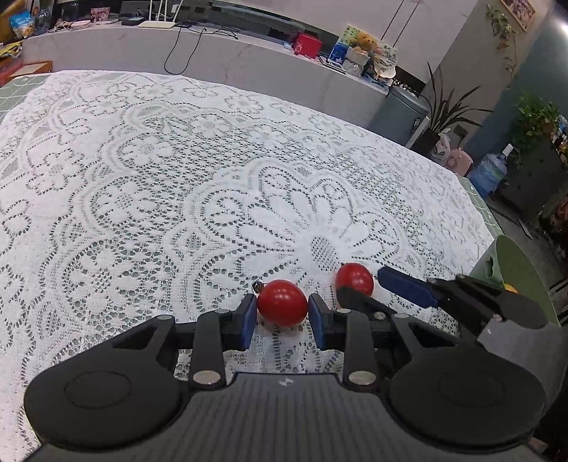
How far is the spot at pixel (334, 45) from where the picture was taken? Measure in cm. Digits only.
133
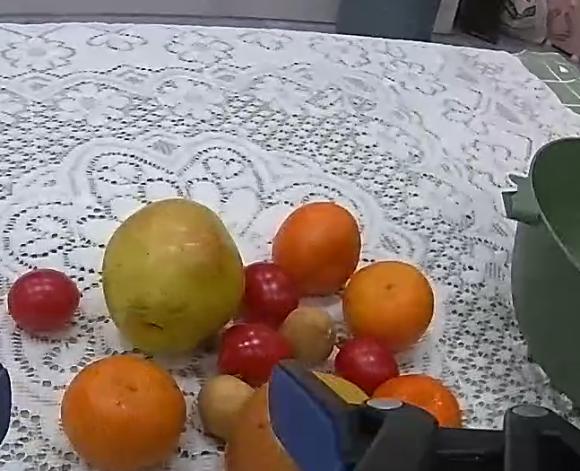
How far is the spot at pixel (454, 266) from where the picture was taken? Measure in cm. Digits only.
40
